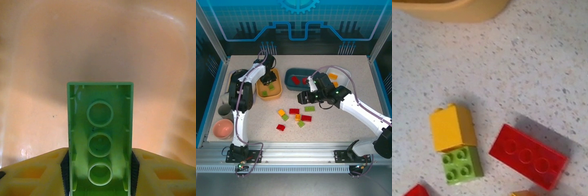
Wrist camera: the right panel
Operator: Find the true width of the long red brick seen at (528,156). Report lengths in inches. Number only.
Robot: 1.2
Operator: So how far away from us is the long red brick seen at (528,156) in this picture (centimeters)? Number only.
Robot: 26.9
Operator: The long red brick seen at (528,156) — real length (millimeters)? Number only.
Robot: 64
